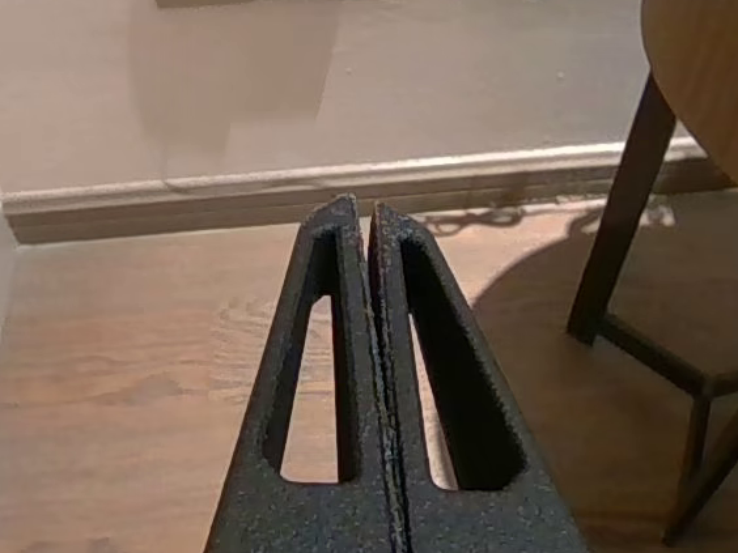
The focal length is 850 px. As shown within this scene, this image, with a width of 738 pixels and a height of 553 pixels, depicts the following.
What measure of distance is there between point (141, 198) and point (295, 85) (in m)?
0.218

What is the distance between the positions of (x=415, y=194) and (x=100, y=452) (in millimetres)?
422

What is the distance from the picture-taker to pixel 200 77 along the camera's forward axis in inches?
31.09

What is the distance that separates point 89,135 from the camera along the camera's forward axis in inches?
32.69

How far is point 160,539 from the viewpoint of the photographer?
729 mm

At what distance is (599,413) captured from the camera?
814 millimetres

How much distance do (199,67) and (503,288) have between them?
0.376m

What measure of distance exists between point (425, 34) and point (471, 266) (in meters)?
0.255

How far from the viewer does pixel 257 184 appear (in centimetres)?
90.9

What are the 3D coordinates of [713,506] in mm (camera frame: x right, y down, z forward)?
(291, 196, 764)

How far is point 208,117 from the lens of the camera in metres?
0.830

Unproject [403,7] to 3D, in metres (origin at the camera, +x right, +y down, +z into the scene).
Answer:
(0.029, -0.237, 0.755)

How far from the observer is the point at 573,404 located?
32.25 inches

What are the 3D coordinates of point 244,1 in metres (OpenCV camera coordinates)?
(-0.109, -0.237, 0.728)

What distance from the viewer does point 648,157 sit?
662 mm

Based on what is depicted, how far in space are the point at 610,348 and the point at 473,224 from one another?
19.7 cm

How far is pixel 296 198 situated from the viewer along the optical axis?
92.7 centimetres

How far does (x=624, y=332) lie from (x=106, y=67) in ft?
1.772
